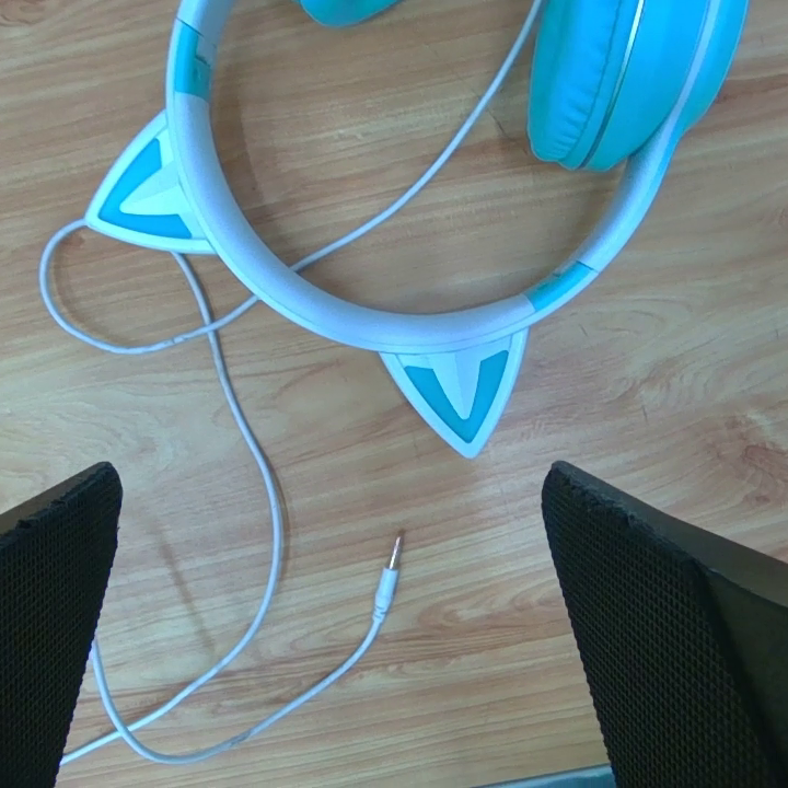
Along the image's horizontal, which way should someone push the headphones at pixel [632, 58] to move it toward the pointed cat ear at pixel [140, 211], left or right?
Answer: left
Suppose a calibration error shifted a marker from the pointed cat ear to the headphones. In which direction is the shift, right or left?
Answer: right
